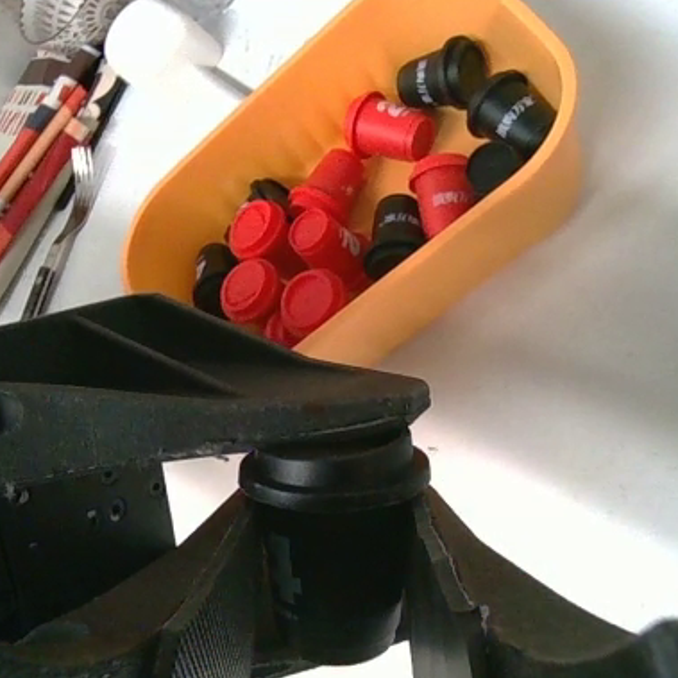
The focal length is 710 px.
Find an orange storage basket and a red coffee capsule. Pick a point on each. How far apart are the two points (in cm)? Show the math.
Orange storage basket: pixel (288, 122), depth ≈ 39.9 cm
Red coffee capsule: pixel (385, 129), depth ≈ 37.4 cm
Gap in the image plane ≈ 5.5 cm
Depth gap = 39.9 - 37.4 = 2.5 cm
Distance = sqrt(gap in the image plane^2 + depth gap^2) = sqrt(5.5^2 + 2.5^2) = 6.0 cm
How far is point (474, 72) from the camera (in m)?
0.365
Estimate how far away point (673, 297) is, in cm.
30.1
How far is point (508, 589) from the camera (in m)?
0.089
